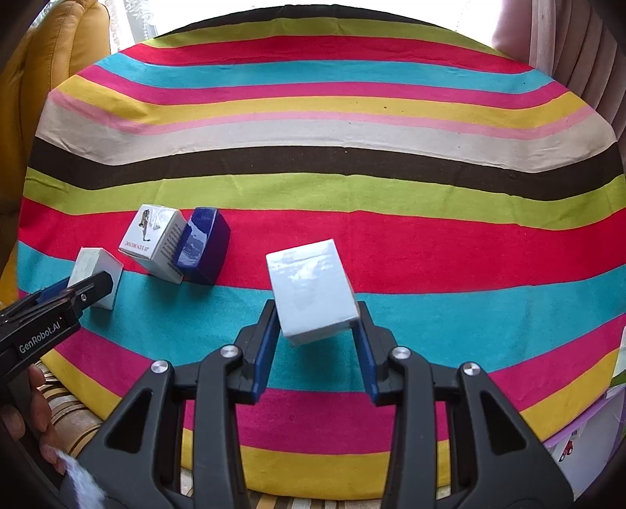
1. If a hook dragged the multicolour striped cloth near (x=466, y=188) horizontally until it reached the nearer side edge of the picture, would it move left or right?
right
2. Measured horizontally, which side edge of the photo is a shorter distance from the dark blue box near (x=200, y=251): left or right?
left
